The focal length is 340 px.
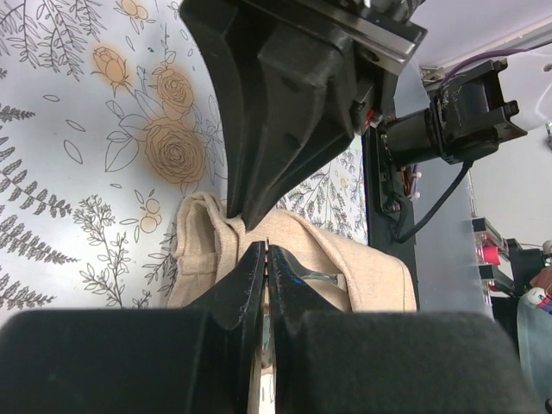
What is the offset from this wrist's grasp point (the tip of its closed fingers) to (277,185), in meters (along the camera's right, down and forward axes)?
(0.005, -0.030, 0.018)

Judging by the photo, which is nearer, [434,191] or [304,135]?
[304,135]

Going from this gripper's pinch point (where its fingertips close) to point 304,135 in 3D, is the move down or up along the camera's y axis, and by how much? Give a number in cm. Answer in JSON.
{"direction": "up", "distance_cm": 4.6}

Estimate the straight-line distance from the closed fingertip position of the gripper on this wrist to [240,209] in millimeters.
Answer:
46

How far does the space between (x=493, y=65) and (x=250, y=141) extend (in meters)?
0.304

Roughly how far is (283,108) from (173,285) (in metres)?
0.113

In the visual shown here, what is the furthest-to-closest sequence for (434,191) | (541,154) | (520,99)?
(541,154) > (434,191) > (520,99)

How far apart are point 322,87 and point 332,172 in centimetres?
24.0

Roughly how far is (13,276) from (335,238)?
0.211 meters

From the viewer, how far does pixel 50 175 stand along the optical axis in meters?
0.148

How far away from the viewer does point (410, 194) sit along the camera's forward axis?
0.482 meters

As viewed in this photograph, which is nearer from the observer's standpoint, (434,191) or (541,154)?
(434,191)

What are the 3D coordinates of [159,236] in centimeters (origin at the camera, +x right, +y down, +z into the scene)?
(-5.9, 1.4, 18.2)

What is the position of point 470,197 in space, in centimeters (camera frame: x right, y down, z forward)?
(48.0, -3.1, 80.1)

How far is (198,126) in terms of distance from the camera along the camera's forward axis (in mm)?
217

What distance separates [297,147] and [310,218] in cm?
15.9

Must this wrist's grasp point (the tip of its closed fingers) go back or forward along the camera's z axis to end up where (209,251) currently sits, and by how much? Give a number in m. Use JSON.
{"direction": "forward", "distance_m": 0.034}

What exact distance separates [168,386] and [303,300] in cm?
5.8

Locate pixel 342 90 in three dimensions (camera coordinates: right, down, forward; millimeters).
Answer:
(25, -40, 113)

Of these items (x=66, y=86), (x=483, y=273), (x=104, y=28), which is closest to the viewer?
(x=66, y=86)

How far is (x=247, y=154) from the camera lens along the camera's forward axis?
0.162 meters

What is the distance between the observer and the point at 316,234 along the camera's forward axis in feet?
0.825

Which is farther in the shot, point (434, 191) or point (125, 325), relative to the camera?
point (434, 191)

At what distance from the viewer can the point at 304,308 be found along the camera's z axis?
79mm

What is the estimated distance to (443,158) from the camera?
38.4 centimetres

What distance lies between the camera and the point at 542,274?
0.877m

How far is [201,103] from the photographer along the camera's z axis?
0.732 ft
